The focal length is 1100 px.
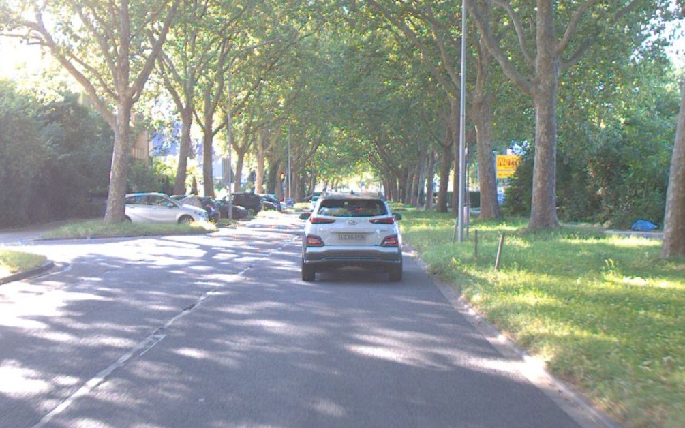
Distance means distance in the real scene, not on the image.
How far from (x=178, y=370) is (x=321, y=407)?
2.01 m

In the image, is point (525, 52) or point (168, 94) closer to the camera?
point (525, 52)

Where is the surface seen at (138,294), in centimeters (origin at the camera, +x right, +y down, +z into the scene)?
(-310, 116, 1670)

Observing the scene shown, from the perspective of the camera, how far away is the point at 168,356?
10232 mm

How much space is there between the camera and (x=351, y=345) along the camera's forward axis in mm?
11070

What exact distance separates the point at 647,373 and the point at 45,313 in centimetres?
845

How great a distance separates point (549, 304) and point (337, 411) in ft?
19.4

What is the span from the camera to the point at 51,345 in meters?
11.1

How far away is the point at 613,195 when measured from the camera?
48018 mm

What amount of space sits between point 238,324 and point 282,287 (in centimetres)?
518

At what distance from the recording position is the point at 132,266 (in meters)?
22.8

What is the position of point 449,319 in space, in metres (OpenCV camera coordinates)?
(1.30, 1.21, 13.37)

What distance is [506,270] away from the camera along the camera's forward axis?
1841 centimetres

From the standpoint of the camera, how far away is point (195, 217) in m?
47.8

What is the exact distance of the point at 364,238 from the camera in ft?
61.9

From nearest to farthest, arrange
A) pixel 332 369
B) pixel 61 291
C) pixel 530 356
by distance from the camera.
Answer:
pixel 332 369 < pixel 530 356 < pixel 61 291

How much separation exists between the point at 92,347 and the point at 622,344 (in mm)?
5059

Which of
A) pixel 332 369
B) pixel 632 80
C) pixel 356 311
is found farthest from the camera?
pixel 632 80

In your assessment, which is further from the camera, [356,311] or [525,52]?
[525,52]

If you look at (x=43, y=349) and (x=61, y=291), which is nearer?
(x=43, y=349)

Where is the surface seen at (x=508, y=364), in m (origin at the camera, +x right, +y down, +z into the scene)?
(1.51, 1.31, 10.09)

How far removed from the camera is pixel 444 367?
974 cm

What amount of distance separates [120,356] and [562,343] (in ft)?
13.4
